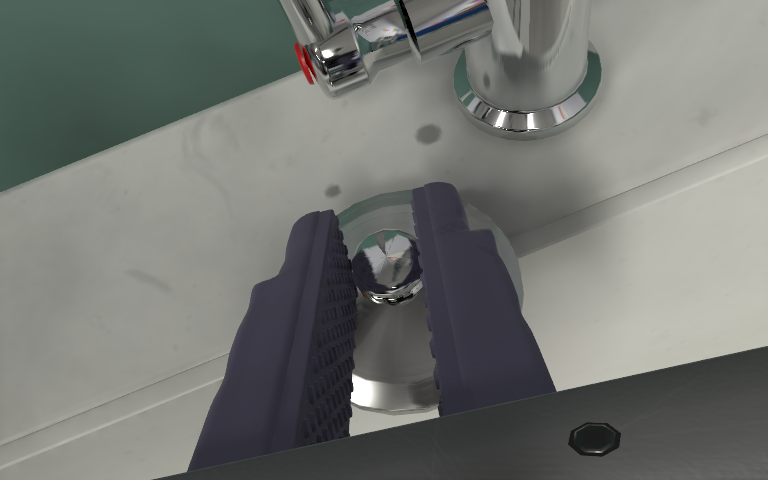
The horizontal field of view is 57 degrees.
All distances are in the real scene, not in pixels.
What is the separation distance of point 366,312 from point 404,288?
2.1cm

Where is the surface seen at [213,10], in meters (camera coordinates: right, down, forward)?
(-0.150, -0.201, 0.623)

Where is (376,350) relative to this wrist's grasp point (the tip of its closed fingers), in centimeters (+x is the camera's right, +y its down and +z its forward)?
(-0.2, 3.0, 0.4)

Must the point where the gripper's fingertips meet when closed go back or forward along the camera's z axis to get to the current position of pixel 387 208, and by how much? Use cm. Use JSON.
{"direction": "forward", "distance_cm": 2.5}

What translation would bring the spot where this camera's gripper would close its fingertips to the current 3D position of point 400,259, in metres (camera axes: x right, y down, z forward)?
(0.004, 0.005, -0.006)

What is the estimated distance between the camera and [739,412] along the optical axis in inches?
2.55

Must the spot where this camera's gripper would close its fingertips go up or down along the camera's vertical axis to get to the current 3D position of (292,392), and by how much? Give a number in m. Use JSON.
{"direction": "down", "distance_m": 0.023}

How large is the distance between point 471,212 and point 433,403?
57 millimetres

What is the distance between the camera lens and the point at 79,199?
0.910 feet

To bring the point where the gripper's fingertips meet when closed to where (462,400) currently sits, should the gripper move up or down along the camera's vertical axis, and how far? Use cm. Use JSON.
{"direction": "down", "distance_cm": 2.2}

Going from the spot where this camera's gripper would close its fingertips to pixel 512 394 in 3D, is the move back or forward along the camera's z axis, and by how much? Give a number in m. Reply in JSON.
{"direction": "back", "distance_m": 0.093}

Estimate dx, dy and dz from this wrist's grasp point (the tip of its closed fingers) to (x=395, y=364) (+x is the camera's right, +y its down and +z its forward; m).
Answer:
(0.003, 0.033, 0.002)

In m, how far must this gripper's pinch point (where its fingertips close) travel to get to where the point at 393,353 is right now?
0.031

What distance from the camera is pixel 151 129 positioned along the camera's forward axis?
0.712 m

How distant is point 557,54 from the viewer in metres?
0.224

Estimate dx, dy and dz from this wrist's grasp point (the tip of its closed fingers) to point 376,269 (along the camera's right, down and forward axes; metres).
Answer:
(-0.002, 0.008, -0.006)

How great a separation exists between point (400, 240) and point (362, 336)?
30 mm

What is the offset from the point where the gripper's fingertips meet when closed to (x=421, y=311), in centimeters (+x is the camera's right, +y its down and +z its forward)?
(1.0, 1.9, 0.6)

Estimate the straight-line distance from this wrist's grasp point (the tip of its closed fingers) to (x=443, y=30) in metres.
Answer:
0.069

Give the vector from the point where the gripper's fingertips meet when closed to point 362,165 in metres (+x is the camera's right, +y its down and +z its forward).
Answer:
(-0.008, -0.027, 0.074)
